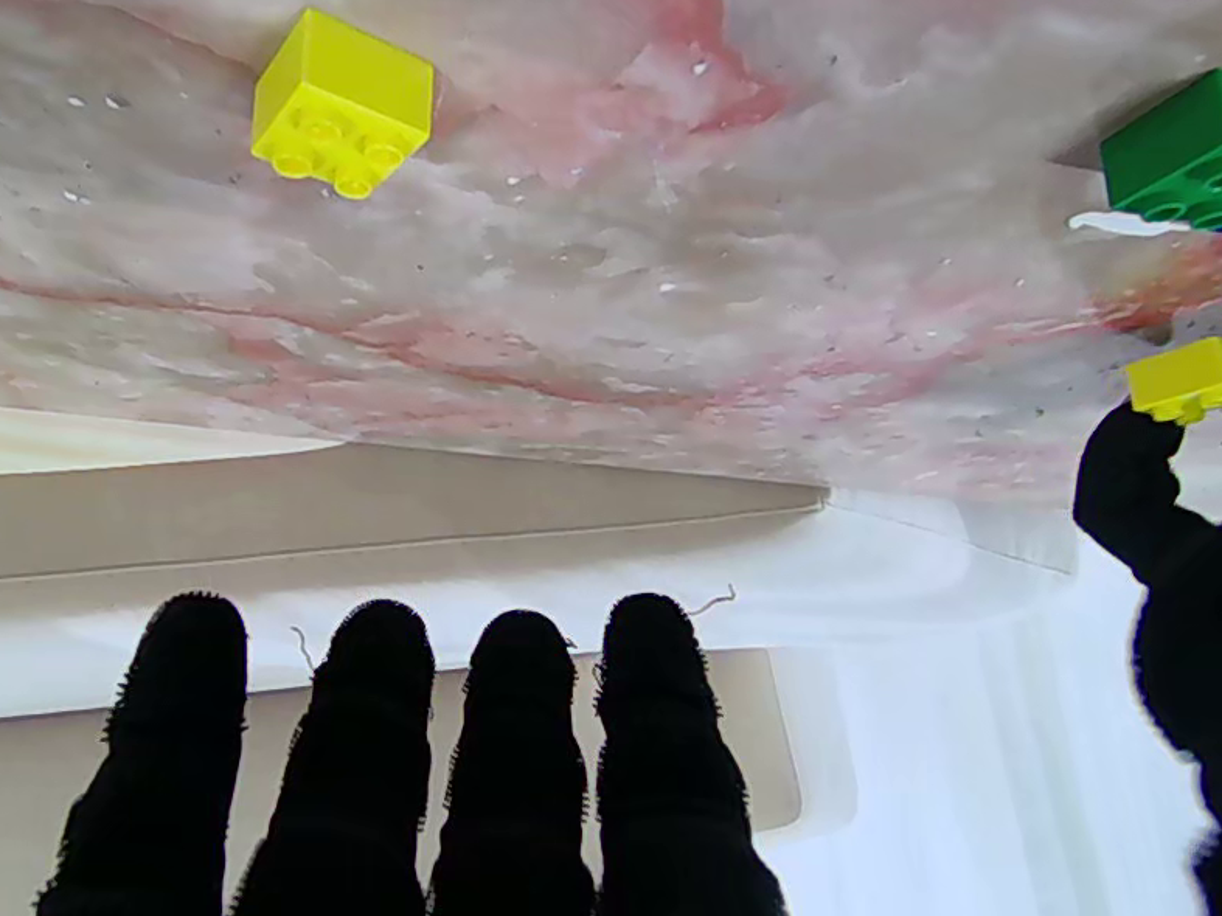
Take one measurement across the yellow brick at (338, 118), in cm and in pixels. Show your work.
True span ≈ 3.4 cm
Edges: (312, 176), (376, 39)
Span in the image = √((376 - 312)² + (176 - 39)²) = 151 px
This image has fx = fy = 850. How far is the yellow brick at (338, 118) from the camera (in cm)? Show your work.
Depth = focal length × true span / span in the image = 850 × 3.4 / 151 = 19.1 cm
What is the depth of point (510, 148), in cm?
23.1
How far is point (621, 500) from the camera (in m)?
0.587
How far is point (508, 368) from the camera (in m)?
0.400
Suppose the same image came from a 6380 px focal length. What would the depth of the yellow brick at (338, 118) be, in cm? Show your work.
Depth = focal length × true span / span in the image = 6380 × 3.4 / 151 = 143.7 cm
